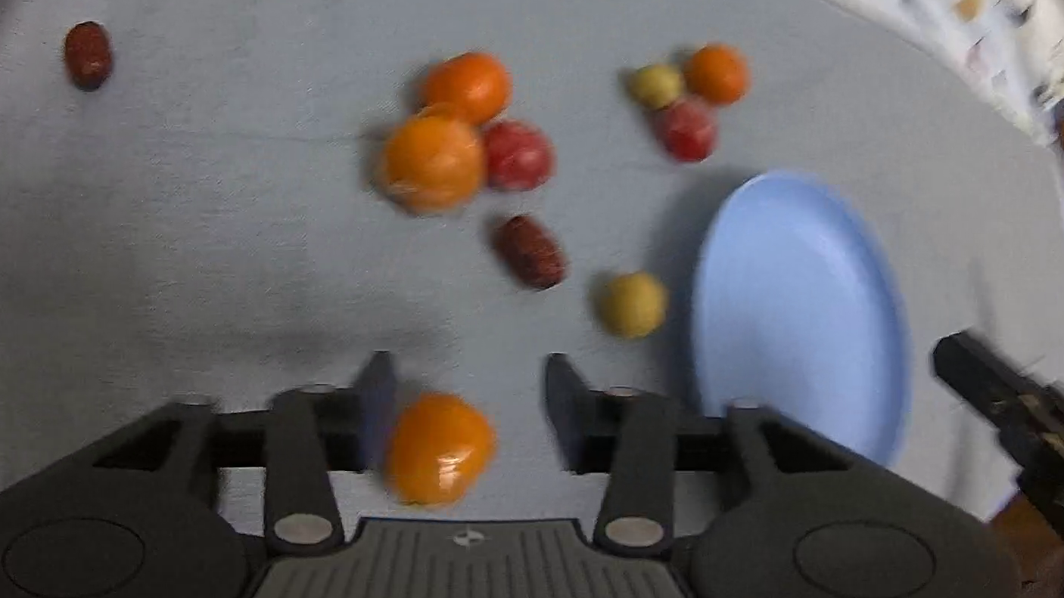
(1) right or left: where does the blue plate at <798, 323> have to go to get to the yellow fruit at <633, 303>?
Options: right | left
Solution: left
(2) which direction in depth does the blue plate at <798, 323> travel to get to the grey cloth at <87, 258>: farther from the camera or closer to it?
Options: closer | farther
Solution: closer
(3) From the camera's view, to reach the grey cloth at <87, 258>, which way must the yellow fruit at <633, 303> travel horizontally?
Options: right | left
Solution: left
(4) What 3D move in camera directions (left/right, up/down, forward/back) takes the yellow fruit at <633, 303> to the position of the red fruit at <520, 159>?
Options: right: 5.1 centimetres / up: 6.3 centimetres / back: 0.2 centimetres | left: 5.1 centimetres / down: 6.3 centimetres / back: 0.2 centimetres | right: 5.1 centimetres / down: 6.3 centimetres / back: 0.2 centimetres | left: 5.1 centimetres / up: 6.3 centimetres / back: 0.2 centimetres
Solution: left: 5.1 centimetres / up: 6.3 centimetres / back: 0.2 centimetres
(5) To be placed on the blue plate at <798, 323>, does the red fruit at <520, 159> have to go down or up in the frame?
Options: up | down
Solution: down
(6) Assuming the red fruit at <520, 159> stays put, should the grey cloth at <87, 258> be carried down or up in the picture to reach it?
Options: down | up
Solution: up
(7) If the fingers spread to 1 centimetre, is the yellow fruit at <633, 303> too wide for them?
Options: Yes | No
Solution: Yes
